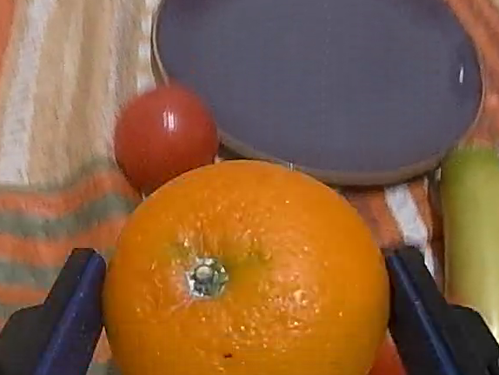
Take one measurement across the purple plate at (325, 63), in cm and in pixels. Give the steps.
True size ~ 19.0 cm
Edges: (159, 7), (477, 109)
Size in the image = sqrt((477 - 159)**2 + (109 - 7)**2) = 334 px
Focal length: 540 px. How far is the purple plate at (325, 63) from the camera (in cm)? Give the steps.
Distance = focal length * true size / size in the image = 540 * 19.0 / 334 = 30.7 cm
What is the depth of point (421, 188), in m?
0.25
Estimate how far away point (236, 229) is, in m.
0.10
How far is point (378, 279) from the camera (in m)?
0.10
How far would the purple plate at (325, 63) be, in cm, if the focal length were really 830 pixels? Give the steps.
Distance = focal length * true size / size in the image = 830 * 19.0 / 334 = 47.2 cm
